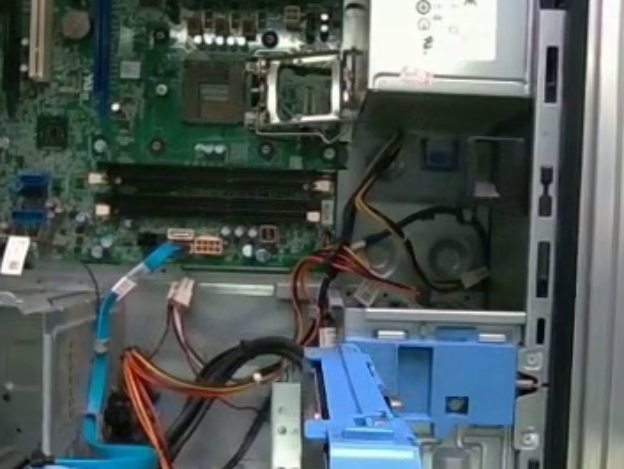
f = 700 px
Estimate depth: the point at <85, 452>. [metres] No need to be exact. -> 0.42m
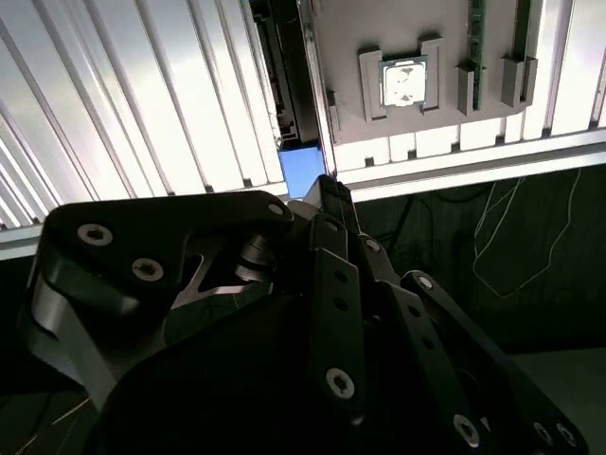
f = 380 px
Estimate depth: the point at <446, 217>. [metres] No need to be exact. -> 1.37m
